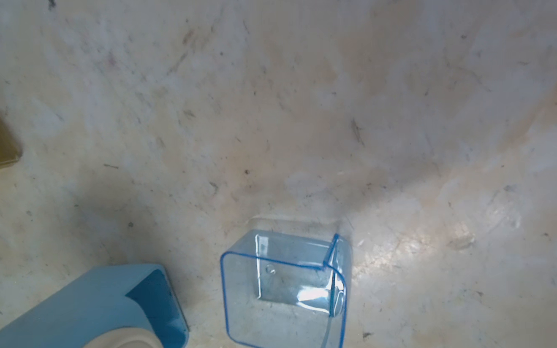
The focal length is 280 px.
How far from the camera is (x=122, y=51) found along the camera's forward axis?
14.1 cm

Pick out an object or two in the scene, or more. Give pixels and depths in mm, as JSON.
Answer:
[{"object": "table", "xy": [482, 106], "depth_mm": 100}]

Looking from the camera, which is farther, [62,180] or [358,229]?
[62,180]

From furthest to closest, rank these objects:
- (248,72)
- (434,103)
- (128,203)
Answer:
(128,203), (248,72), (434,103)

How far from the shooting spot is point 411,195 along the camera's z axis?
0.117m

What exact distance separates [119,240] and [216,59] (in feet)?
0.389

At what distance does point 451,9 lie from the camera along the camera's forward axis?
9.5 cm

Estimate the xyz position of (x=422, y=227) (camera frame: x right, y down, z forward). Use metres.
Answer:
(0.065, 0.022, 0.120)

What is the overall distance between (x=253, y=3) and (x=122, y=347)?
14.3 cm

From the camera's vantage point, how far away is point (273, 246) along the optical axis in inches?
5.78

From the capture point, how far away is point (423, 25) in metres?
0.099

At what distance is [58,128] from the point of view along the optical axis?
0.548 feet

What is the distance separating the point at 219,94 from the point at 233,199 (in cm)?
4.7

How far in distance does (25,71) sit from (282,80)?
0.441 ft

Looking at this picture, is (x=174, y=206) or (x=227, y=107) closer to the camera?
(x=227, y=107)

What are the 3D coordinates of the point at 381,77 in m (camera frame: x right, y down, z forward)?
(0.040, -0.035, 0.109)

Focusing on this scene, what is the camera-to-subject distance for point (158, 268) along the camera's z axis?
0.170 m

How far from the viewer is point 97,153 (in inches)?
6.47
